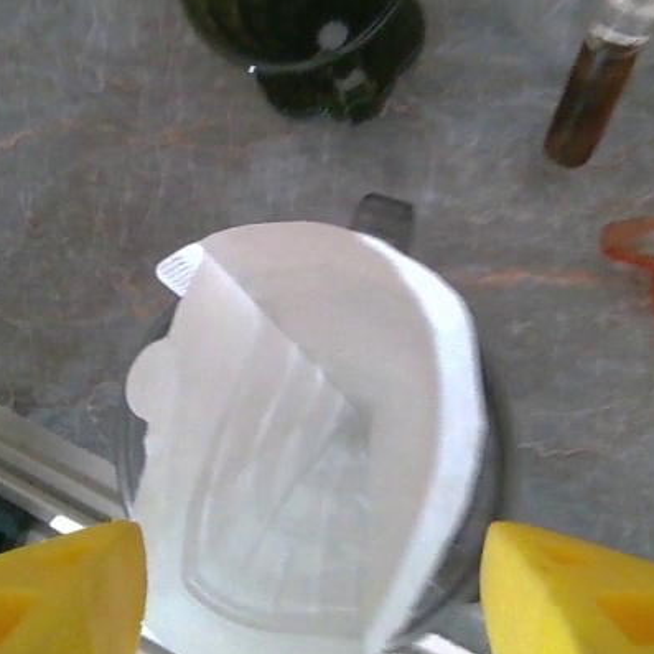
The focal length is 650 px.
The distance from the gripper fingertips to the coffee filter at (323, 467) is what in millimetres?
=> 119 millimetres
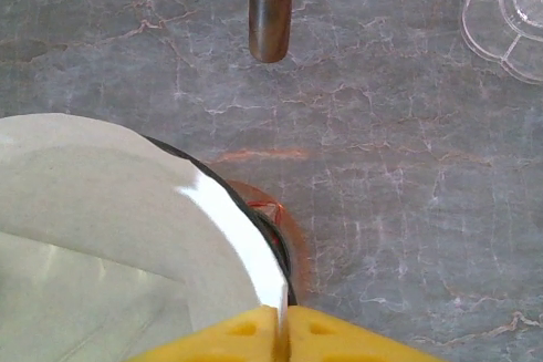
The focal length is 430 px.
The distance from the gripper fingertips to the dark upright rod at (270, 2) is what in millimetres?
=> 160 millimetres
